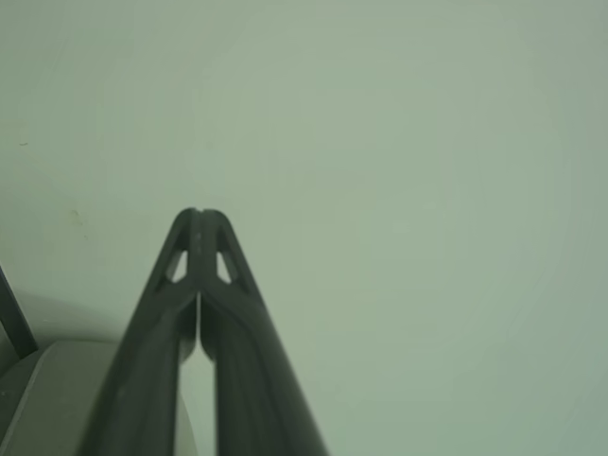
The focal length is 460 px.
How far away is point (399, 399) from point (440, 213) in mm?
436

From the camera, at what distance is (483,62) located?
0.568 metres

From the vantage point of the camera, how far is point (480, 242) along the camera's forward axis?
72.9cm

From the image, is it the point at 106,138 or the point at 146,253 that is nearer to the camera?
the point at 106,138

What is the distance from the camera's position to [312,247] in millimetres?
719

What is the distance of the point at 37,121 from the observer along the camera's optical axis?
21.45 inches

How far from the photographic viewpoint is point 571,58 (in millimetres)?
571

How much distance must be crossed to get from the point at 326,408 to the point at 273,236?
1.478ft

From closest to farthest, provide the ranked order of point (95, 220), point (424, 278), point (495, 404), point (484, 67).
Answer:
point (484, 67) → point (95, 220) → point (424, 278) → point (495, 404)

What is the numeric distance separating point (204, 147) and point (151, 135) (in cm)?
7.3

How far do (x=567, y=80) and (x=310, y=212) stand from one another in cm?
34.2

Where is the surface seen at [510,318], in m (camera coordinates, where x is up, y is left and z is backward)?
(-0.145, -0.327, -0.822)

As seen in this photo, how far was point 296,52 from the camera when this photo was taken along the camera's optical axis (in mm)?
541

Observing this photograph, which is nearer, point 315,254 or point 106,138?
point 106,138

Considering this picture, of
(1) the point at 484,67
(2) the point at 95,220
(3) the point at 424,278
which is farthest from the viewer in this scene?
(3) the point at 424,278

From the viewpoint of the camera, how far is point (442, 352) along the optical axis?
0.874 meters

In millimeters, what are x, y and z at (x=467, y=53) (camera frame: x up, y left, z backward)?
(201, -185, -560)

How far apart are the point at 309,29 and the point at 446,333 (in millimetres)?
566

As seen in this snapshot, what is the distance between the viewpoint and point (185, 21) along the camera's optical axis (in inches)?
19.67

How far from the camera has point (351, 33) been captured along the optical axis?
0.536 meters

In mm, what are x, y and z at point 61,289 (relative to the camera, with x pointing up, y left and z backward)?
(-112, 416, -727)

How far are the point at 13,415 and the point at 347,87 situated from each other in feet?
2.282

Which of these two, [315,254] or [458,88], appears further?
[315,254]
